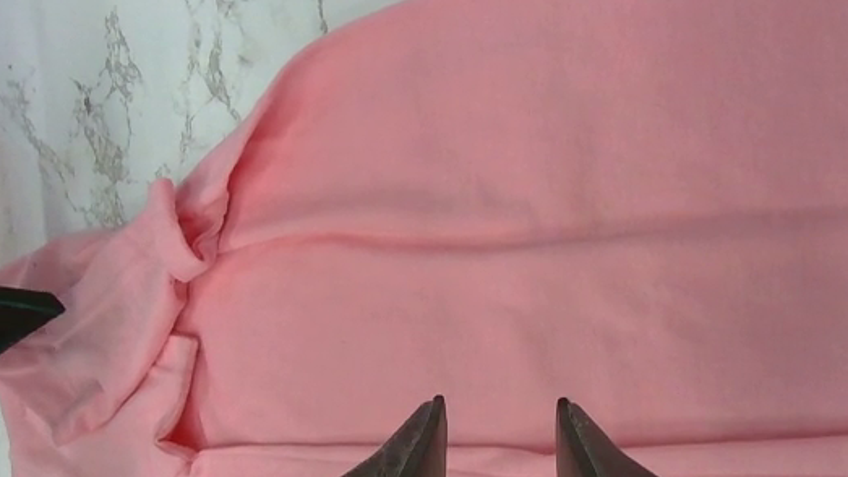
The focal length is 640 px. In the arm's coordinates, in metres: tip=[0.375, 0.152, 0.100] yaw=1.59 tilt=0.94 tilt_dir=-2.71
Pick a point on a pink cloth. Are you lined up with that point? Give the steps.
Pink cloth: pixel (696, 189)
Where the gripper would land if lowered straight down: (617, 380)
Error right in the picture ≈ 0.027 m
Error up in the picture ≈ 0.064 m
Picture right, in the arm's axes = (cos(yaw), sin(yaw)) = (cos(1.59), sin(1.59)) = (-0.019, 1.000)
Picture up, in the arm's axes = (-sin(yaw), cos(yaw)) = (-1.000, -0.019)
Move = error right × picture right + error up × picture up = 0.027 × (-0.019, 1.000) + 0.064 × (-1.000, -0.019) = (-0.065, 0.026) m
New position = tip + move = (0.375, 0.152) + (-0.065, 0.026) = (0.310, 0.178) m
Distance to move = √((-0.065)² + 0.026²) = 0.070 m
Lined up (within 0.02 m)? 0.070 ≥ 0.02, so no
